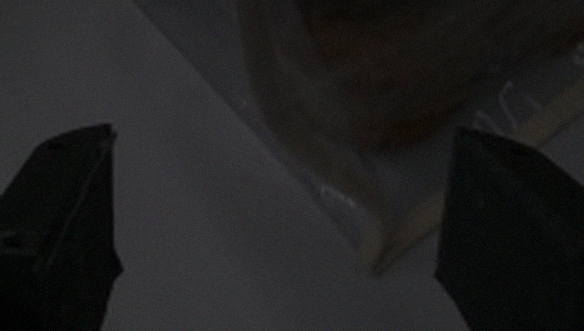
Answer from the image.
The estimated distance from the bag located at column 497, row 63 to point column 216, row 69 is 5.5 in.
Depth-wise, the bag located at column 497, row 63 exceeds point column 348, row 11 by 2.5 in.
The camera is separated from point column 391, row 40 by 10.1 in.
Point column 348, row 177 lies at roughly 10.3 in from the camera.
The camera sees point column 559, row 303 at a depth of 3.0 in.
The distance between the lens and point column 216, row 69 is 14.3 in.
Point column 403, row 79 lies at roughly 10.9 in from the camera.
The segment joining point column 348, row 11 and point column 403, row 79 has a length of 1.9 in.
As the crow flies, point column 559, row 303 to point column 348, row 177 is 7.3 in.
